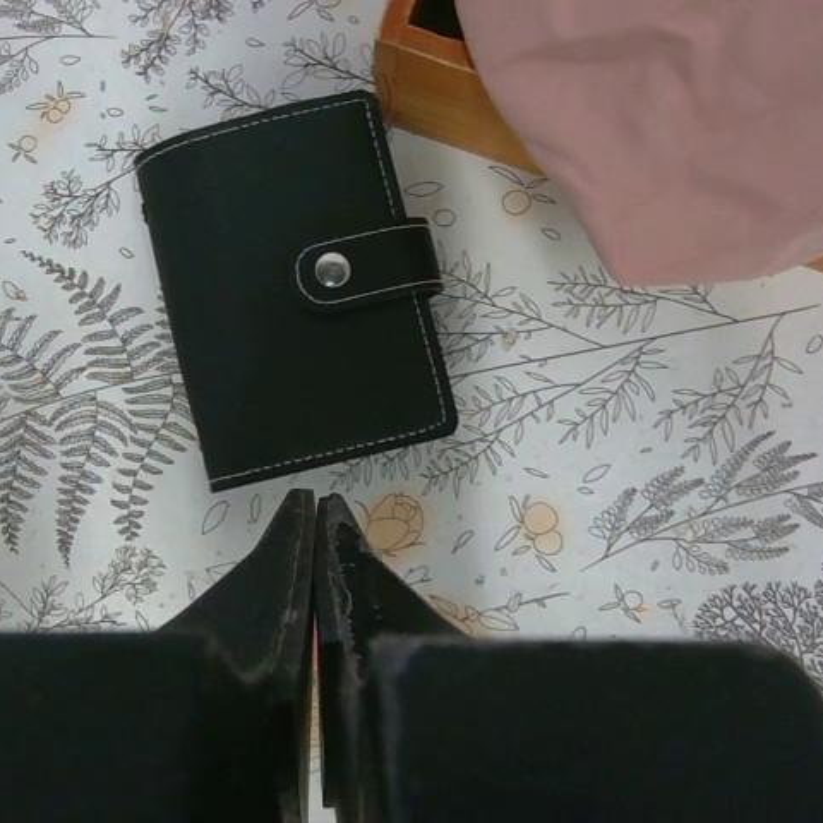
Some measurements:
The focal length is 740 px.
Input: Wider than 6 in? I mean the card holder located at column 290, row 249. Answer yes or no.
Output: No.
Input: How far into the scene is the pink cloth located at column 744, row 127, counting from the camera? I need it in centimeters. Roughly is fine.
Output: The pink cloth located at column 744, row 127 sits about 14 cm away.
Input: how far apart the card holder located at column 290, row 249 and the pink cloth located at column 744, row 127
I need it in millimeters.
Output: Best guess: 116 mm.
